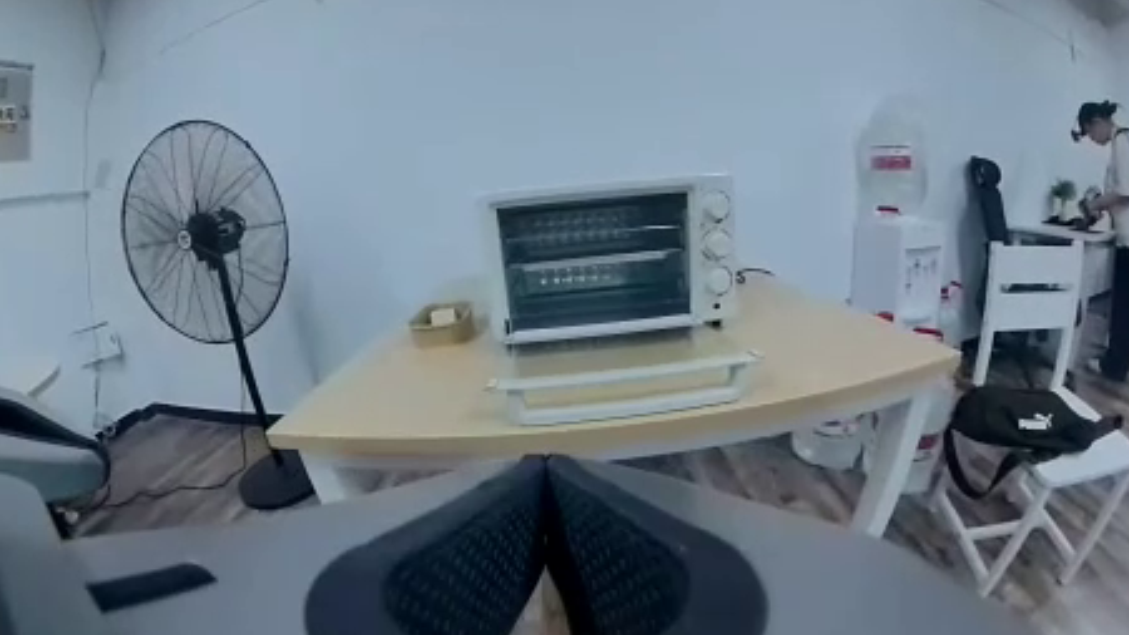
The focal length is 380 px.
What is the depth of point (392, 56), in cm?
139.1
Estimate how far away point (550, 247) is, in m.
0.621
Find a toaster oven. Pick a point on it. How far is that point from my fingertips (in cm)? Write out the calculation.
Where the fingertips would meet: pixel (521, 446), depth ≈ 10.7 cm
Toaster oven: pixel (608, 257), depth ≈ 62.6 cm
Forward = object depth - fingertip depth = 62.6 - 10.7 = 51.9 cm
Right of the fingertips ≈ 11.3 cm
Down from the fingertips ≈ -7.2 cm
Distance = √(forward² + right² + down²) = √(51.9² + 11.3² + (-7.2)²) = 53.6 cm
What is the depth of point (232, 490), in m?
1.238
